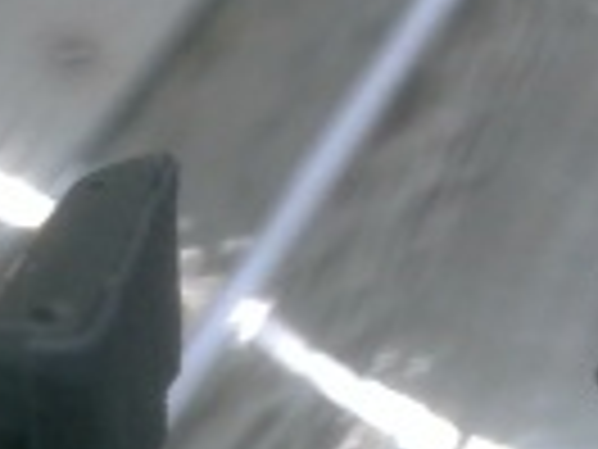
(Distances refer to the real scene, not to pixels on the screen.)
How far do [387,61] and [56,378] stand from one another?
7.76 inches

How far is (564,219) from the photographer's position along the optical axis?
0.744 feet

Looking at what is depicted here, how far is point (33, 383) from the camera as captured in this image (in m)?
0.07

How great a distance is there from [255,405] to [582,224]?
98 mm

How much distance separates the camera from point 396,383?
0.21 m

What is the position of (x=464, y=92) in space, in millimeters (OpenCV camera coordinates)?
(32, -26, 190)

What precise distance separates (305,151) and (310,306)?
0.259 ft

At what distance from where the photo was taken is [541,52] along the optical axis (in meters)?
0.23

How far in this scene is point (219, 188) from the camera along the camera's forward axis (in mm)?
206

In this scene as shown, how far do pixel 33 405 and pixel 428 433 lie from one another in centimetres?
15.0

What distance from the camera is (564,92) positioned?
24.1 cm

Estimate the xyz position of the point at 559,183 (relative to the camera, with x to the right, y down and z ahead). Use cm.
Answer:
(6.1, -1.0, 23.1)

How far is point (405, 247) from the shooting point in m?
0.20

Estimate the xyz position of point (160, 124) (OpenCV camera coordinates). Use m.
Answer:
(-0.025, -0.018, 0.175)

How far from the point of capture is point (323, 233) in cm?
15.6

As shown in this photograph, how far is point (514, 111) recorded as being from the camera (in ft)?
0.75
